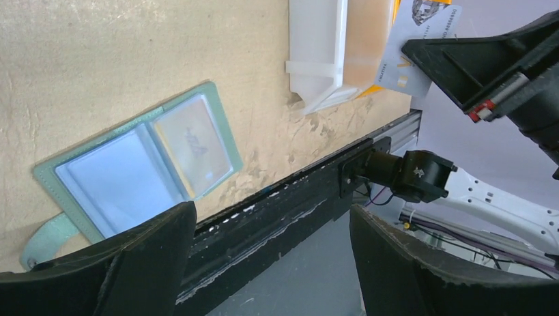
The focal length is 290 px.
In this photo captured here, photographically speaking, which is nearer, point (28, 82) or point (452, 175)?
point (28, 82)

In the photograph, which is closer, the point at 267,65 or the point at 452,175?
the point at 267,65

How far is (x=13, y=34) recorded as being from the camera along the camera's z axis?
18.1 centimetres

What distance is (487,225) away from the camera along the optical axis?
0.744m

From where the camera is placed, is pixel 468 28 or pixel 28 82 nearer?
pixel 28 82

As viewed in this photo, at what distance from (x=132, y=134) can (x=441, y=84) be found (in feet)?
0.909

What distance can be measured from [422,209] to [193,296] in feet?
2.462

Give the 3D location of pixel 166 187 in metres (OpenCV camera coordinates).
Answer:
(-0.105, 0.027, 0.275)

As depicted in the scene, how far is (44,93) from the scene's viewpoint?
0.651 ft

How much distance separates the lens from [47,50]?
194mm

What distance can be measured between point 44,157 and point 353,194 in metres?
0.492

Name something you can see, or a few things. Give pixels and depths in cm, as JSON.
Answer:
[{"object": "pale credit card", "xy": [401, 43], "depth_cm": 28.1}]

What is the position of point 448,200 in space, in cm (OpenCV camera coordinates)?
(27.4, 6.8, 46.3)

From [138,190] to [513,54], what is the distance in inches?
13.28

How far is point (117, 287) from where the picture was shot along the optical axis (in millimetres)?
79

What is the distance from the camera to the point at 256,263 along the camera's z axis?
40.5 cm

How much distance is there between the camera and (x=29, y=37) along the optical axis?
186mm

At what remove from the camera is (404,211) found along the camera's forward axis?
0.855 metres
